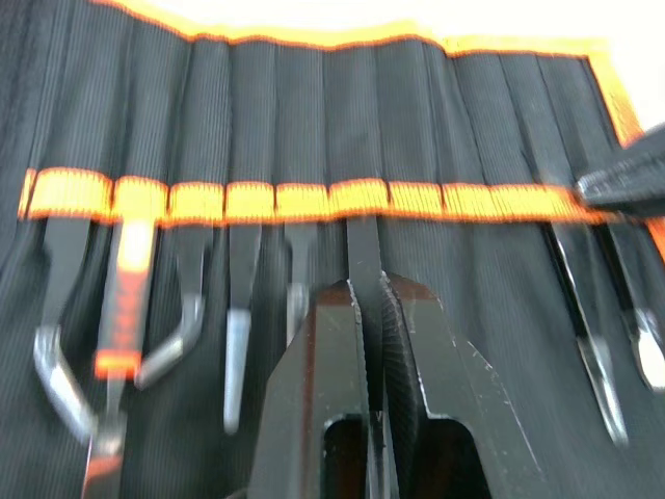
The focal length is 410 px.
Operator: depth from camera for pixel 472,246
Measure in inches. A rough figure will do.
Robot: 5 in.
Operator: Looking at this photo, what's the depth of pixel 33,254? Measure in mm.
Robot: 99 mm.
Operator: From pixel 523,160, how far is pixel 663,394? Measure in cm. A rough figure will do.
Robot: 8 cm.
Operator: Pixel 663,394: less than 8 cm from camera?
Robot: No.
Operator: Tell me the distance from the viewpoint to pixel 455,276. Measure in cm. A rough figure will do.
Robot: 11 cm.
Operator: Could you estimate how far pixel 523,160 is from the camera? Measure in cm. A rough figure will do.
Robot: 13 cm.
